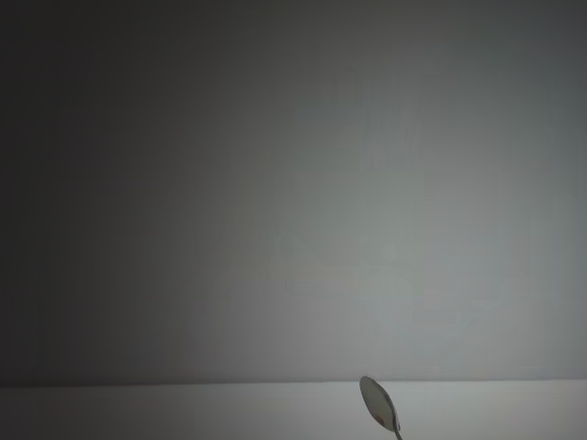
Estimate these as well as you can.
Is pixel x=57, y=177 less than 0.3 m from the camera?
no
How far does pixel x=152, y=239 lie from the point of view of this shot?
0.450 m
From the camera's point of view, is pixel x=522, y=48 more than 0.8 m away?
no
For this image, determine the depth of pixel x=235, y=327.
0.479 m
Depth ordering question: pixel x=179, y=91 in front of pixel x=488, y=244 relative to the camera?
yes
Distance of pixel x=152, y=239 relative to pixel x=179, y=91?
0.109 m
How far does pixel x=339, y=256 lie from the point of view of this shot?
0.487 m
